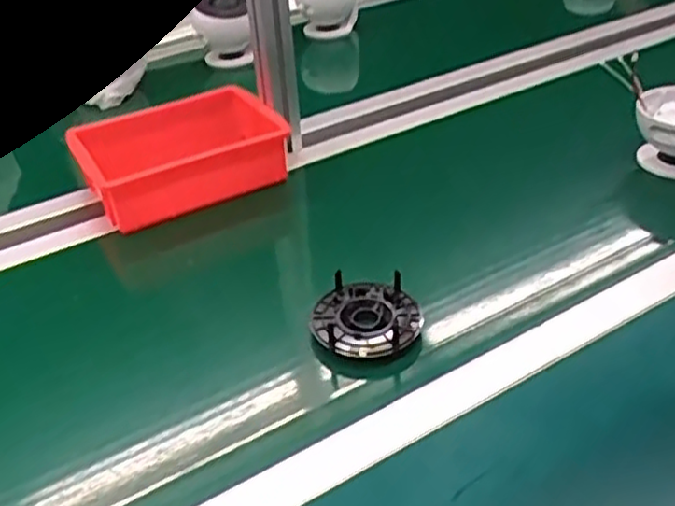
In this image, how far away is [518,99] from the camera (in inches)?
37.71

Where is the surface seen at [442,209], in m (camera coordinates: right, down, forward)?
(0.176, -0.073, 1.182)

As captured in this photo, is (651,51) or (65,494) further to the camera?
(651,51)

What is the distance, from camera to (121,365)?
3.345 ft

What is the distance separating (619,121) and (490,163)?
0.27 m

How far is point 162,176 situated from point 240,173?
94 millimetres

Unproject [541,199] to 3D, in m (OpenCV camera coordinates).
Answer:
(0.288, -0.076, 0.998)

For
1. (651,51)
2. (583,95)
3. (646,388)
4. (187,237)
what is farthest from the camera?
(187,237)

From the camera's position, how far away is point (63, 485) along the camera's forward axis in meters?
0.52

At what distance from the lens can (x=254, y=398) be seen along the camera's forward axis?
59.7 cm

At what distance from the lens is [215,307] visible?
1023 mm

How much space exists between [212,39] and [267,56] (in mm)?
363

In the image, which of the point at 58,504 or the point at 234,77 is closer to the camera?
the point at 58,504

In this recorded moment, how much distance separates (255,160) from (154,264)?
8.51 inches

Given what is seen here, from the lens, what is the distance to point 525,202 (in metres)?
1.02

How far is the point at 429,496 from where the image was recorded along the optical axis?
0.51 m

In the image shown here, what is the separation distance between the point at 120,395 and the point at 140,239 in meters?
0.28

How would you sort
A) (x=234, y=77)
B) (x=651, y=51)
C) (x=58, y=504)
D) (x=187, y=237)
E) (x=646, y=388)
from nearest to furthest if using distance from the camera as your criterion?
1. (x=58, y=504)
2. (x=646, y=388)
3. (x=651, y=51)
4. (x=187, y=237)
5. (x=234, y=77)

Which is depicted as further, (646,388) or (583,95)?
(583,95)

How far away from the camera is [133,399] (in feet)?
3.40

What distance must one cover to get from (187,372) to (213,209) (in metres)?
0.29

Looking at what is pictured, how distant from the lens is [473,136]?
107.0 centimetres

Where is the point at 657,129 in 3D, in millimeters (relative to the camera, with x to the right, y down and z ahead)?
(347, -134, 765)
